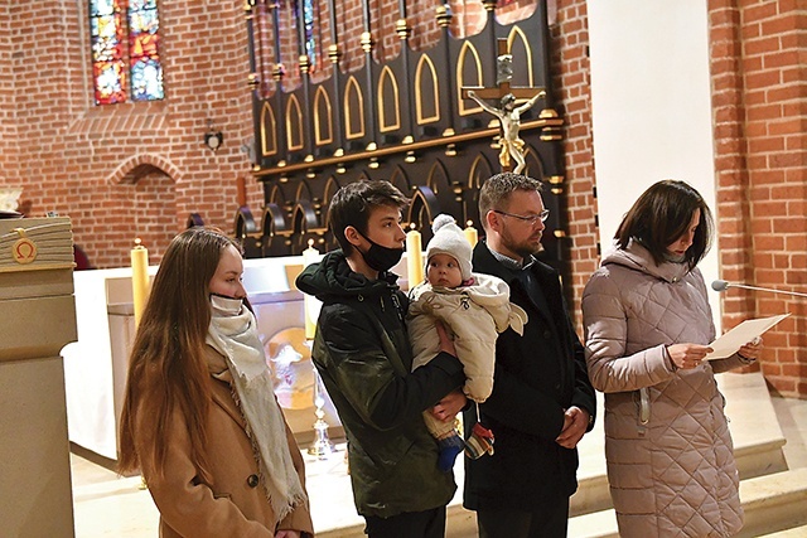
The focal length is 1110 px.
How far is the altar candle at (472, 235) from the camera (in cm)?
525.8
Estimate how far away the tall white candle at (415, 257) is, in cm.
495.7
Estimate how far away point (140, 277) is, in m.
4.645
